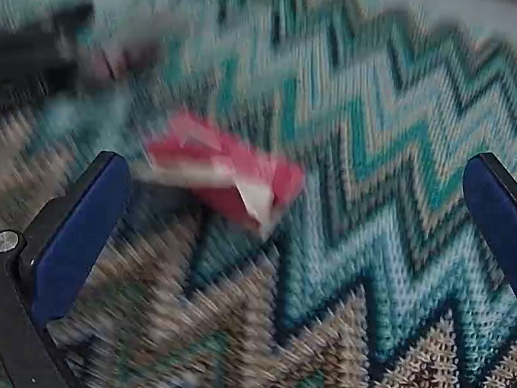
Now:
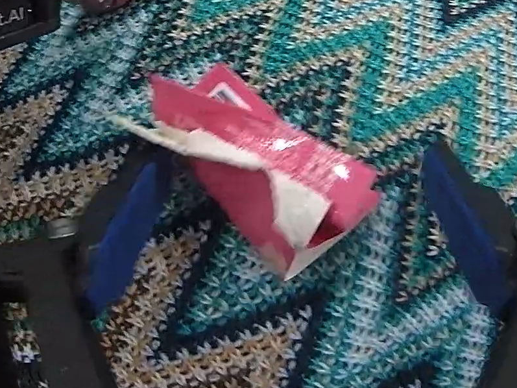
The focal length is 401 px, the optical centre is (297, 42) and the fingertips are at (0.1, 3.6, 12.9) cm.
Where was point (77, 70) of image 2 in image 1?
[85, 129]
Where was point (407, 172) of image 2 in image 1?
[321, 163]
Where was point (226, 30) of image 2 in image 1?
[189, 98]
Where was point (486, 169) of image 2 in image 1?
[374, 154]
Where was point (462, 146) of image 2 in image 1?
[356, 143]
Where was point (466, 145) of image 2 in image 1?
[359, 142]
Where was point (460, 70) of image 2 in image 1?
[348, 99]
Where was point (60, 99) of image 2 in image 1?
[75, 149]
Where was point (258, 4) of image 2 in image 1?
[207, 77]
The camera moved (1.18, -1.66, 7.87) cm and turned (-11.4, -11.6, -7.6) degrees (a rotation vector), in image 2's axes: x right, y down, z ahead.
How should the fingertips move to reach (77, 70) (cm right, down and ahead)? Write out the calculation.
Match in image 1: (85, 129)
Lens distortion: large, but it has little effect on this depth
Corrected for the turn = (85, 129) rotated by (11.4, 11.6, 7.6) degrees = (179, 23)
Parallax in x = 179 - 77 = 102 px
Pixels from centre = 179 - 297 = -118 px
Depth = (focal length · move right - pixels from centre · move ahead) / parallax = (401 · 1.18 - (-118) · 7.87) / 102 = (473.18 - (-928.66)) / 102 = 1401.84 / 102 = 13.7 cm
Right of the camera ≈ -8.4 cm
Down from the camera ≈ 1.1 cm
From the fingertips = (right, down, depth) - fingertips = (-8.4, 1.1, 13.7) - (0.1, 3.6, 12.9) = (-8.5, -2.5, 0.8) cm
Would the fingertips close on that exact spot? no
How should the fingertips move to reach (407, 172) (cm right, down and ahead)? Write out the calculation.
Match in image 1: (321, 163)
Lens distortion: large, but it has little effect on this depth
Corrected for the turn = (321, 163) rotated by (11.4, 11.6, 7.6) degrees = (391, 89)
Parallax in y = 89 - 172 = -83 px
Pixels from centre = 89 - 42 = 47 px
Depth = (focal length · move down - pixels from centre · move ahead) / parallax = (401 · (-1.66) - 47 · 7.87) / (-83) = (-665.66 - 369.89) / (-83) = -1035.55 / (-83) = 12.5 cm
Right of the camera ≈ 3.7 cm
Down from the camera ≈ 4.3 cm
From the fingertips = (right, down, depth) - fingertips = (3.7, 4.3, 12.5) - (0.1, 3.6, 12.9) = (3.6, 0.7, -0.4) cm
Would the fingertips close on that exact spot? maybe
